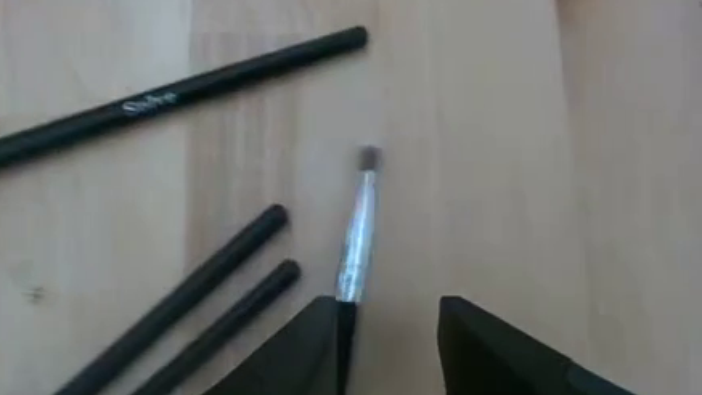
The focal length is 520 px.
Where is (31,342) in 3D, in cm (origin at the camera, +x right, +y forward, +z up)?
(-6.6, 10.3, -3.0)

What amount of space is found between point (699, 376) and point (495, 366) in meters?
0.07

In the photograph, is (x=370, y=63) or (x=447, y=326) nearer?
(x=447, y=326)

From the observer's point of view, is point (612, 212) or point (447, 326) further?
point (612, 212)

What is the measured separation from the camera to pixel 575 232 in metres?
0.12

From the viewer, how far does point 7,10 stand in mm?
117

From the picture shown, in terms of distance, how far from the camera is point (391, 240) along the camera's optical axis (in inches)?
4.44

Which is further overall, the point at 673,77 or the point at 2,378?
the point at 673,77

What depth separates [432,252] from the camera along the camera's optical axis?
0.11 metres

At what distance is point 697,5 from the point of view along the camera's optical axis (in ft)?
0.43

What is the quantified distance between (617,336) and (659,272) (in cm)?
1.8

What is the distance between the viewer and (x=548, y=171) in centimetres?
11.9

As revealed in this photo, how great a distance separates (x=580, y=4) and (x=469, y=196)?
0.183 feet

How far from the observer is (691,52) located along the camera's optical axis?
0.419 feet

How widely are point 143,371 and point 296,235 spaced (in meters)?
0.04

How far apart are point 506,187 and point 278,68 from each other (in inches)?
2.26

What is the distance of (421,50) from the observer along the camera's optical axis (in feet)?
0.40

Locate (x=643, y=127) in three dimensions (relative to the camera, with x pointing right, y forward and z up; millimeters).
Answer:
(67, 123, 16)

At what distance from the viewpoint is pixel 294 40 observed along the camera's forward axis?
0.396 ft

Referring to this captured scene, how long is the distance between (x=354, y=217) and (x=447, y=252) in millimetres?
22

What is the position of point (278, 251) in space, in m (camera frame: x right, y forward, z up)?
(-0.015, 0.110, -0.012)
